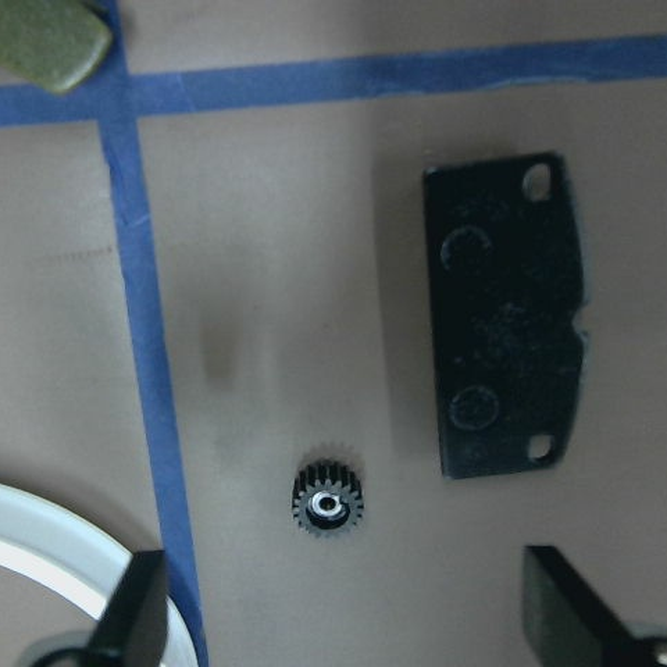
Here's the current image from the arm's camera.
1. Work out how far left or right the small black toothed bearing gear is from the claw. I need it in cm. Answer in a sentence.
The lateral move that lines the hand up with the small black toothed bearing gear is 0.1 centimeters to the left.
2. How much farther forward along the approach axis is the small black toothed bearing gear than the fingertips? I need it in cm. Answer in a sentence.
Measured along the approach axis, the fingertips are short of the small black toothed bearing gear by 3.8 centimeters.
